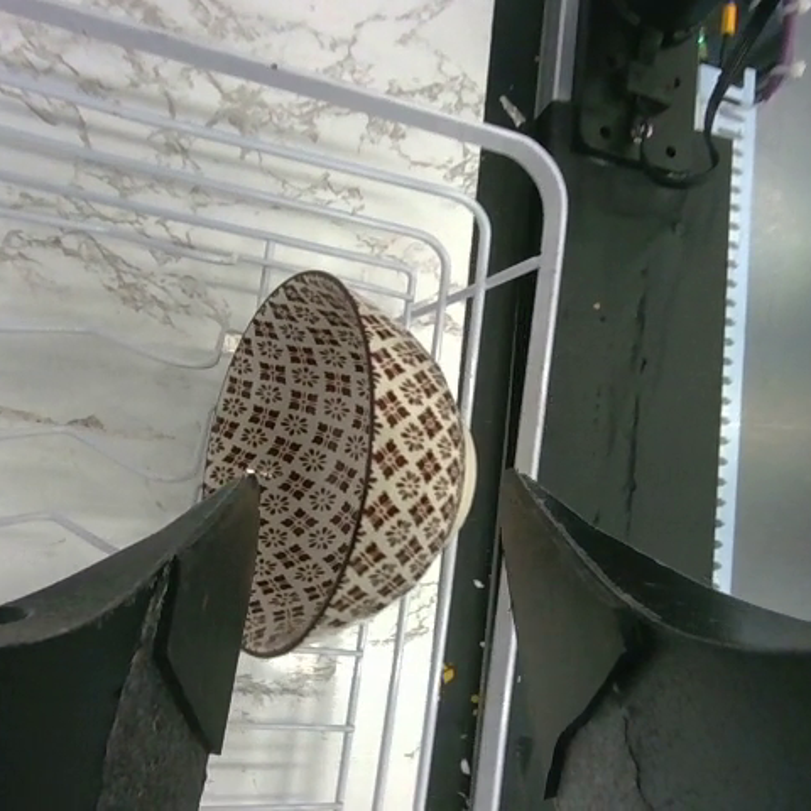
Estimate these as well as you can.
> Someone wants to drag the bowl at [337, 406] to the rack at [63, 244]. Do they drag it right or left in the picture?
left
> To get to the bowl at [337, 406], what vertical direction in the photo does the rack at [63, 244] need to move in?
down
